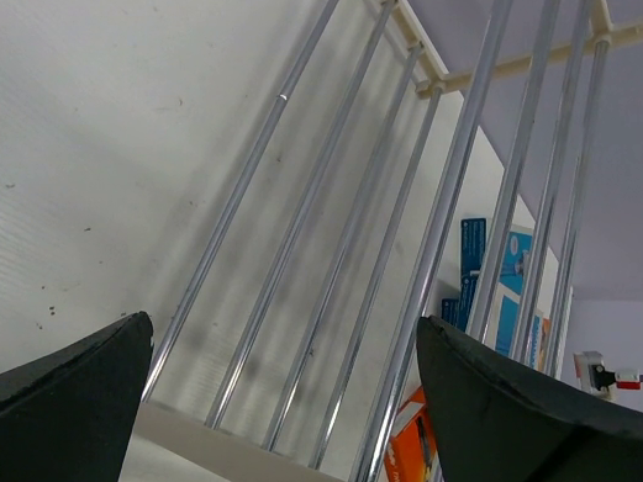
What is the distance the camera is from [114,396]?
116 mm

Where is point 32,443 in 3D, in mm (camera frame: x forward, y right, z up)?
(80, -50, -35)

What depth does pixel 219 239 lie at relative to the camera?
35.2 cm

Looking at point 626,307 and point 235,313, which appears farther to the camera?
point 626,307

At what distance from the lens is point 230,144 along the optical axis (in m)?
0.37

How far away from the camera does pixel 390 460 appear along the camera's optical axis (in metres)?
0.48

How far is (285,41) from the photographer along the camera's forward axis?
417 millimetres

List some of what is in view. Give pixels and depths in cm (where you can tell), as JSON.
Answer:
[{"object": "orange box", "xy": [410, 461], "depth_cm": 49.0}, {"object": "blue boxes", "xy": [515, 276]}]

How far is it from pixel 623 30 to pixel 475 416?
45.3 centimetres

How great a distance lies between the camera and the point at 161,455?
12.20 inches

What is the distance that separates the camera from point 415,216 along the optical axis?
56.2cm

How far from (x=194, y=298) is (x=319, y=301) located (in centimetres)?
13.2

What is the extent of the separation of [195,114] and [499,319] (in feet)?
1.33

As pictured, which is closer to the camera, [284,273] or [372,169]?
[284,273]

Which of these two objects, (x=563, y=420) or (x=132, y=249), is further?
(x=132, y=249)

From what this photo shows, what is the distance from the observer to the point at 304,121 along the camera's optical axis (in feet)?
1.41

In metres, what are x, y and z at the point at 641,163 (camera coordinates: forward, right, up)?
(0.674, 0.432, 0.105)

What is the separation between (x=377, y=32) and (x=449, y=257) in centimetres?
27.9
